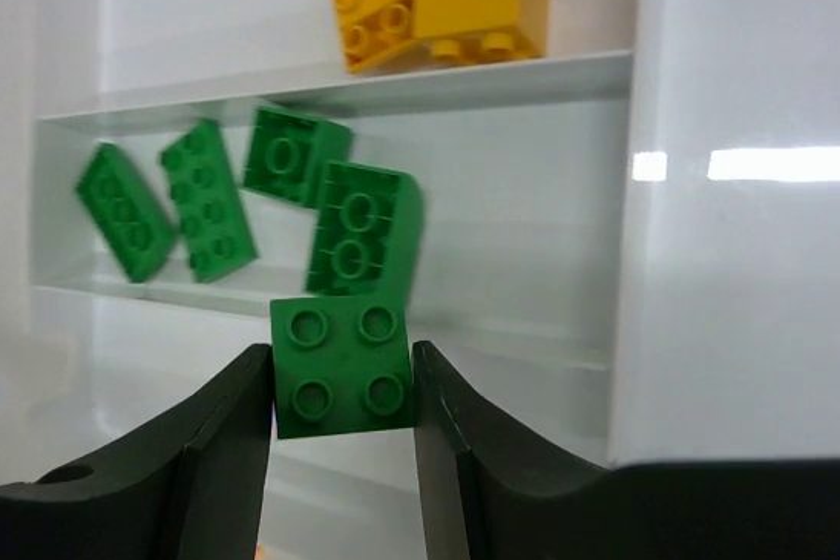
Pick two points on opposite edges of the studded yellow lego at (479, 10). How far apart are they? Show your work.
Physical size ≈ 4.1 cm
Opposite edges: (416, 18), (547, 3)
Size in the image = sqrt((547 - 416)^2 + (18 - 3)^2) = 132 px
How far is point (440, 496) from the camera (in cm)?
8.9
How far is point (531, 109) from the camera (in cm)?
19.3
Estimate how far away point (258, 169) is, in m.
0.226
